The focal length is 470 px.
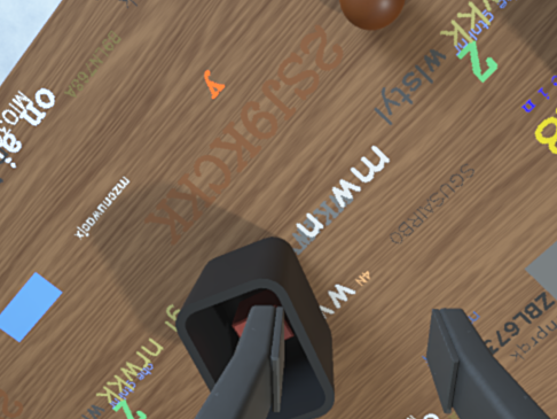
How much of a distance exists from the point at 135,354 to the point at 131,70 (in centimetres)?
22.0

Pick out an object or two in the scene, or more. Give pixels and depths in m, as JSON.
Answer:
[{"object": "bin", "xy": [221, 340], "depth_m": 0.339}]

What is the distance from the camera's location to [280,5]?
298mm

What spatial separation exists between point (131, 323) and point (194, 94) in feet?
0.610

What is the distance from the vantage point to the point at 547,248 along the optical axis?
0.332 metres

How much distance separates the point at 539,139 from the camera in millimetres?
308

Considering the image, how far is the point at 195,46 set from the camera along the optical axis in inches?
12.21

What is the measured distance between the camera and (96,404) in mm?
405

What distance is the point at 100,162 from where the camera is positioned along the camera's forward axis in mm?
340

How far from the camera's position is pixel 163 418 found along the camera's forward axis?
404mm

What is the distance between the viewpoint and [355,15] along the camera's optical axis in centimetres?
26.6

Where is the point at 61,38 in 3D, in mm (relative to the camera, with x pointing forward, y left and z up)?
(316, 143, 114)

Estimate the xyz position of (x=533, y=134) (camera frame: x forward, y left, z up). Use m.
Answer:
(0.308, -0.176, 0.051)

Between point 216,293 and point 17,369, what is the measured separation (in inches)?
8.71
